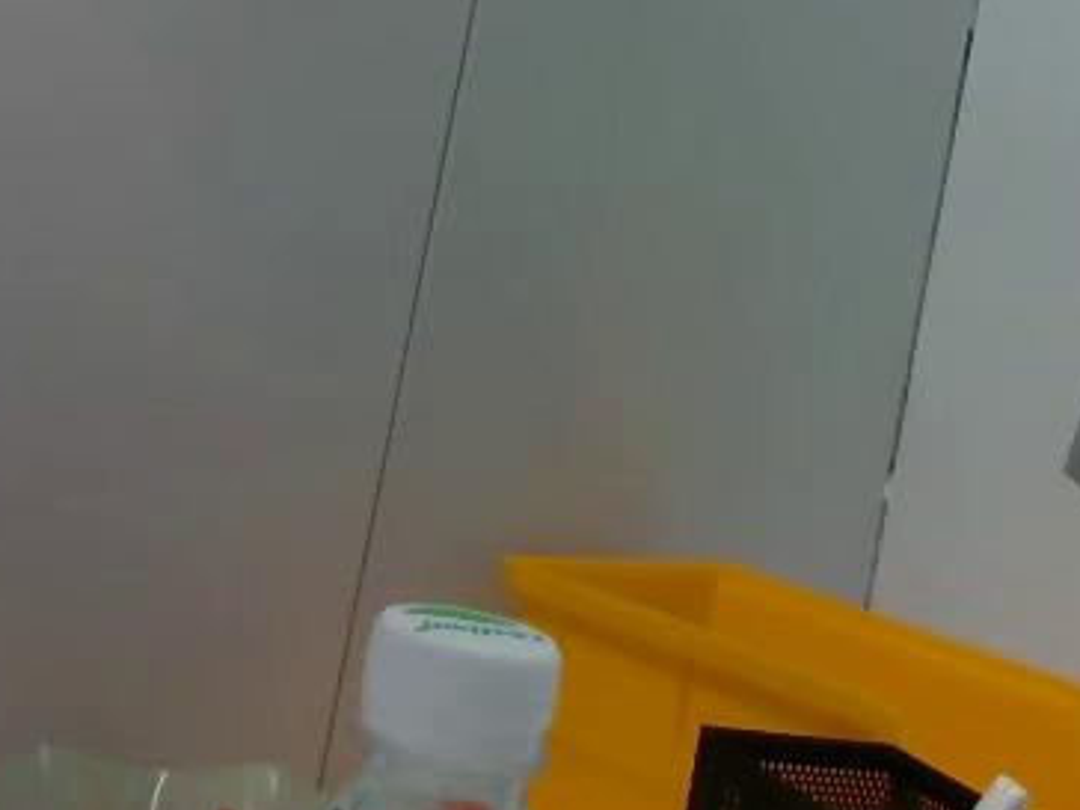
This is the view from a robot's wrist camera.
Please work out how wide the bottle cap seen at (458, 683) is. 3.1 cm
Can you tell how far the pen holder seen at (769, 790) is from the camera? 50.3 cm
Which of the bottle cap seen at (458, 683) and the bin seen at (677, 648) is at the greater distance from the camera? the bin
